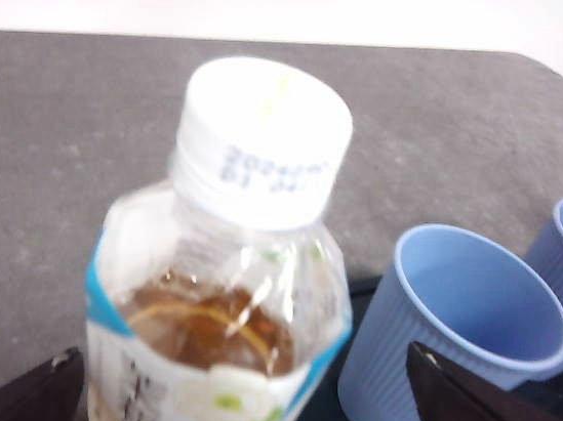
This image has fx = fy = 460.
1. how much do i slide the jaws over and up or down so they're lined up on the bottle at pixel x=219, y=338
Roughly is fine. Reply in plain English.
Shift it 6 mm to the left and 22 mm up.
2. What lateral and vertical jog brings the TCP onto the line toward the white cap at pixel x=265, y=138? Roughly is fine. Reply in plain English.
I'd say 2 mm to the right and 61 mm up.
3. Camera distance of the white cap at pixel x=265, y=138? Roughly is fine. Reply in plain English.
73 mm or so.
